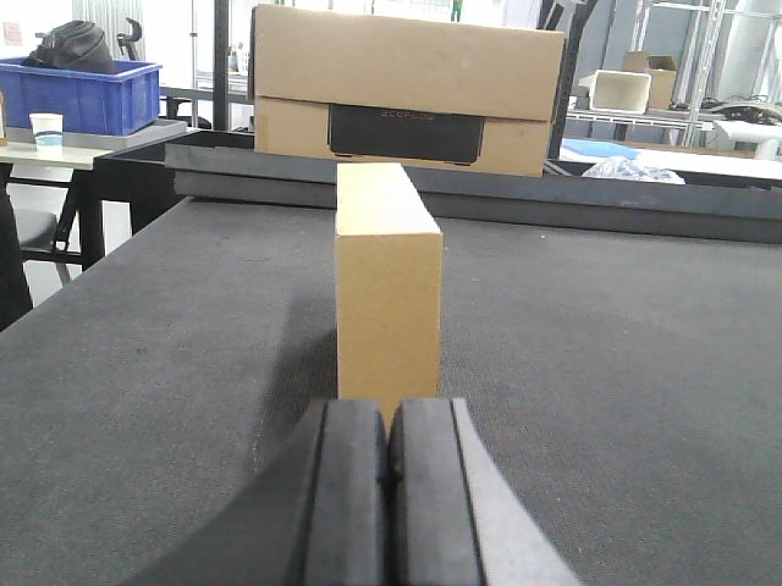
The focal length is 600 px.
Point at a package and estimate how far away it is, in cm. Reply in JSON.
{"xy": [387, 282], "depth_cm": 31.5}
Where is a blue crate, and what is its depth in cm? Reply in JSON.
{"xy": [81, 97], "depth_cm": 153.3}
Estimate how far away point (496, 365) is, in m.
0.51
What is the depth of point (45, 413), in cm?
39.9
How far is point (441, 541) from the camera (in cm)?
7.6
